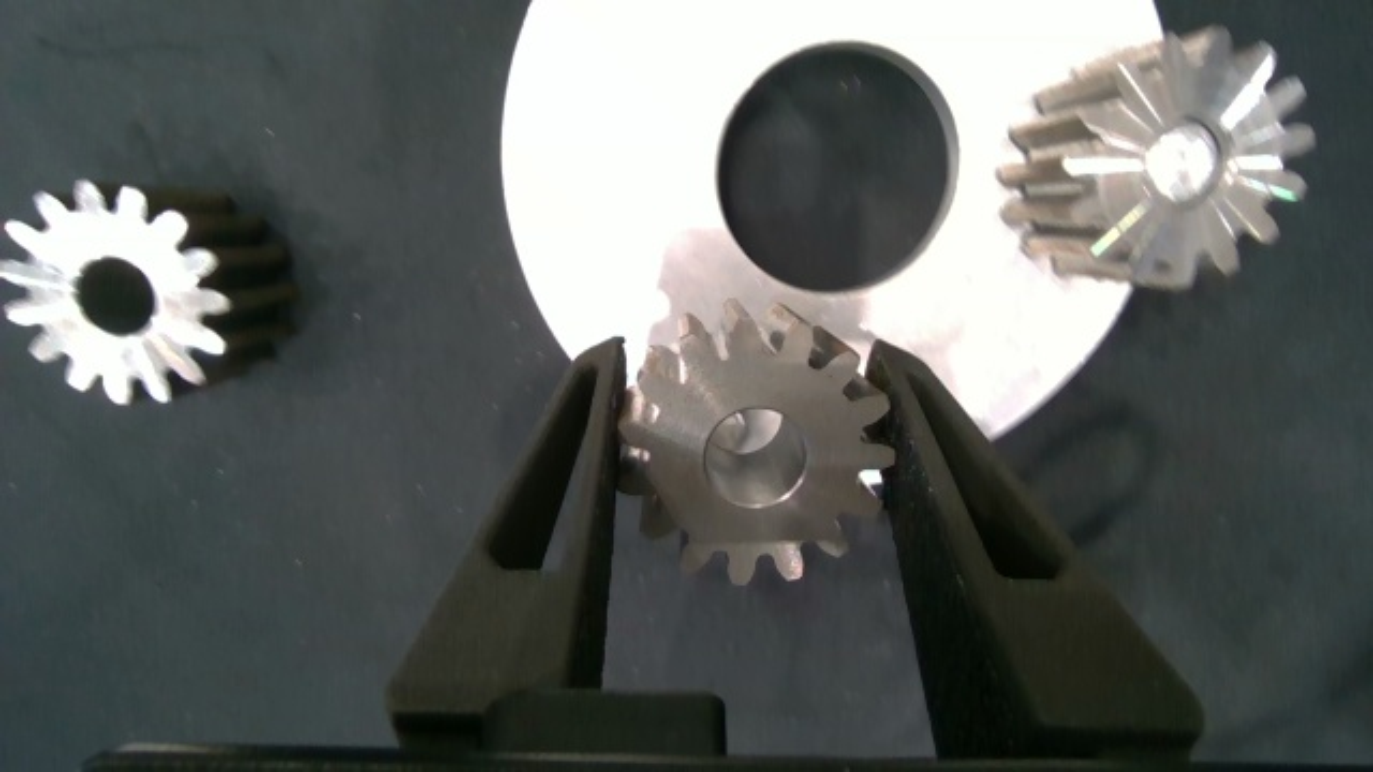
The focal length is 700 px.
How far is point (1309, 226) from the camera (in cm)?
15.4
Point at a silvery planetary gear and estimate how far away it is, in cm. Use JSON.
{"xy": [121, 303], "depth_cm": 13.4}
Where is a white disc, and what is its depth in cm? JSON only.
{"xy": [636, 71], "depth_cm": 13.7}
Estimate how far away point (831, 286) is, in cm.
15.3
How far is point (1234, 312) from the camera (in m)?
0.158
